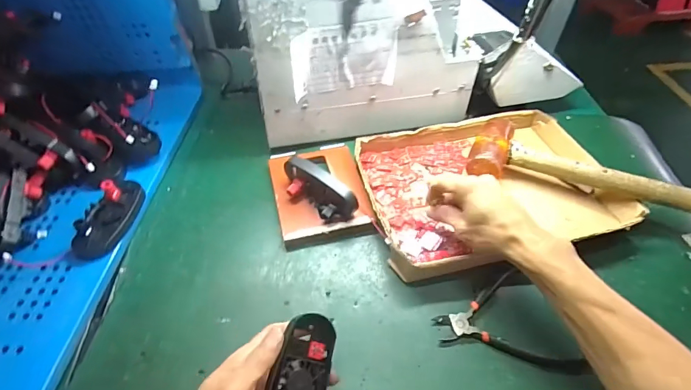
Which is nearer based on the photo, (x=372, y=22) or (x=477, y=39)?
(x=372, y=22)

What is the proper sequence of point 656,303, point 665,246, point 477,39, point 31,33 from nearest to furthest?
point 656,303
point 665,246
point 31,33
point 477,39

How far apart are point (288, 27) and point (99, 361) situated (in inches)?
16.47

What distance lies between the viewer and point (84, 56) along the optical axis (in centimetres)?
61.4

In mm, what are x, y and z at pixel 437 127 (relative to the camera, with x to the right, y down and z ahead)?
(139, -103, 603)

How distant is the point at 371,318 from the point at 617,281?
297 mm

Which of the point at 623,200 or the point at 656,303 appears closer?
the point at 656,303

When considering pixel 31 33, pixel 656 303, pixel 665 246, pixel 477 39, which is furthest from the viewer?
pixel 477 39

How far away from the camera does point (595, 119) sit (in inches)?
25.99

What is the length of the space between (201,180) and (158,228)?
9.9 cm

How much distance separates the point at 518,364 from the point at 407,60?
1.287ft

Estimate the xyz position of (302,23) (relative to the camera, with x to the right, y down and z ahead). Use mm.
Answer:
(-52, -205, 476)

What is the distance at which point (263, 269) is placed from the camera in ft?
1.589

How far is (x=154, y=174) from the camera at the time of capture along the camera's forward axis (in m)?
0.570

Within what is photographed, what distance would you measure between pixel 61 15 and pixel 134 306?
0.445 meters

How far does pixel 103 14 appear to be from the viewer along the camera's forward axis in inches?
23.03

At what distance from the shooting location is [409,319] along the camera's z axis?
1.445ft

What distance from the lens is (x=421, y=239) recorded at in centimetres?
49.5

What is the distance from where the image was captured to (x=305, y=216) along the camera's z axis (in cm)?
51.8

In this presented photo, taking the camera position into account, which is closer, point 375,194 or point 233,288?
point 233,288

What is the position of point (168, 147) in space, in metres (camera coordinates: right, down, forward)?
(-0.270, -0.072, 0.606)

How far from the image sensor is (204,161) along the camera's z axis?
0.608 metres

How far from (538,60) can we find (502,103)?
0.263 ft
